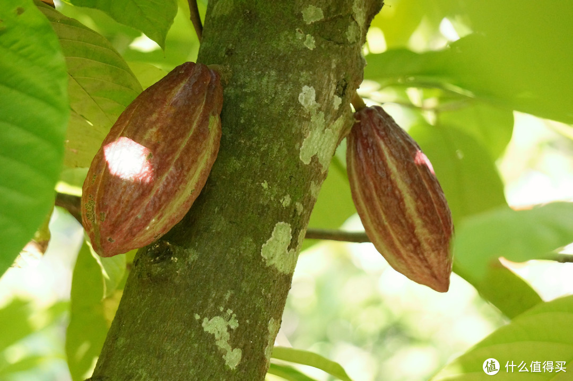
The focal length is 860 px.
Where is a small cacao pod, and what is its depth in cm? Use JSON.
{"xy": [153, 160], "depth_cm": 61.1}
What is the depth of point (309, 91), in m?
0.681
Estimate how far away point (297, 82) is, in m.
0.679
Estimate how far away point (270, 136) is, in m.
0.664
